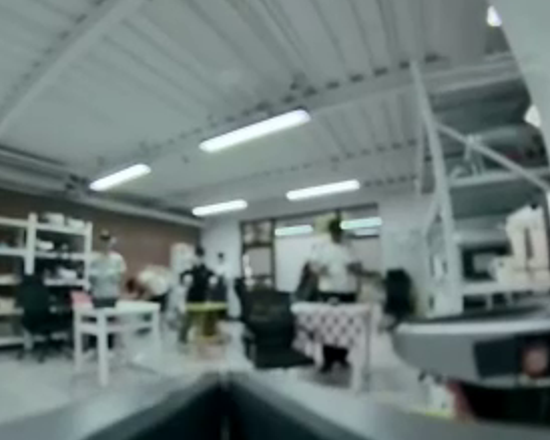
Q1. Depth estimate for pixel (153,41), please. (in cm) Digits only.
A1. 198.2

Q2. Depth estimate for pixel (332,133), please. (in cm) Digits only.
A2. 382.1

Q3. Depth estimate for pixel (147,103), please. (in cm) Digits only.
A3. 278.1

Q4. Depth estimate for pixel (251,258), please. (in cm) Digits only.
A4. 538.4

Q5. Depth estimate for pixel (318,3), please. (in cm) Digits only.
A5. 184.8

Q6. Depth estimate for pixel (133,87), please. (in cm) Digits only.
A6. 247.8

